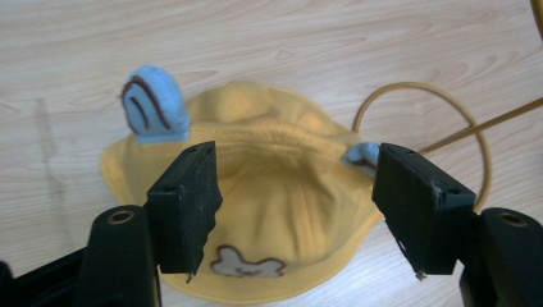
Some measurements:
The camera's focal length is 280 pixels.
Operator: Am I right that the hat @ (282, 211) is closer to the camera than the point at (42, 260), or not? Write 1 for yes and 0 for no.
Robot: 1
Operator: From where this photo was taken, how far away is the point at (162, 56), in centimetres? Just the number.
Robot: 27.1
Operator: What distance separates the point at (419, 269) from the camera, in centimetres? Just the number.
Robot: 7.7
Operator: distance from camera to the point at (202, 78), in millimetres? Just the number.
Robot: 273
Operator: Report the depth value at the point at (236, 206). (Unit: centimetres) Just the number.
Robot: 15.2
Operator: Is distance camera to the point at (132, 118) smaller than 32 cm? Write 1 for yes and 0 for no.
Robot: 1
